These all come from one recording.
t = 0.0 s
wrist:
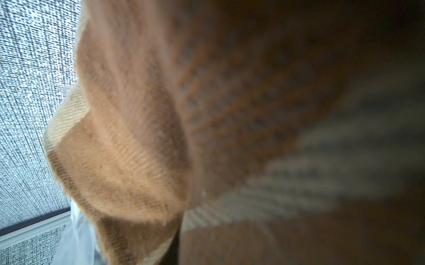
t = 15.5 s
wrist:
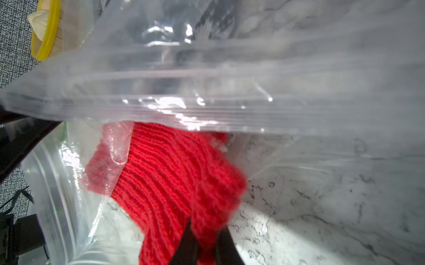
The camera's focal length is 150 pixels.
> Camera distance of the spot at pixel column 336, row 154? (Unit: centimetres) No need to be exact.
10 centimeters.
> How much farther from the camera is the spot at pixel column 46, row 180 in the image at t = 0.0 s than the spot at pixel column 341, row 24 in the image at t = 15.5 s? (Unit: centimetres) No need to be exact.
38 centimeters.
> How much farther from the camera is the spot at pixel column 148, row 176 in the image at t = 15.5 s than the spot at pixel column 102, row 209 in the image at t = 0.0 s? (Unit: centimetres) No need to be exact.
3 centimeters.
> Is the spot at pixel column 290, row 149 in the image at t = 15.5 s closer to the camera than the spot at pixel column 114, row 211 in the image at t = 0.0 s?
No.
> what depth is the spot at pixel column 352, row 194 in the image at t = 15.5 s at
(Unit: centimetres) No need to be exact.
10 centimeters.
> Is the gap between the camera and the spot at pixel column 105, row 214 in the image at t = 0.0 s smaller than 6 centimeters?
No.
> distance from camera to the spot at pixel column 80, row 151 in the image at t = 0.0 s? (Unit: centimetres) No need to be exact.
10 centimeters.
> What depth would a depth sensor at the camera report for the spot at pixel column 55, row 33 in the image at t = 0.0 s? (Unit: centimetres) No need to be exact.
21 centimeters.
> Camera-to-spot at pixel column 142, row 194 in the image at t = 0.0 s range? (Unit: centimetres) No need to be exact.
9 centimeters.
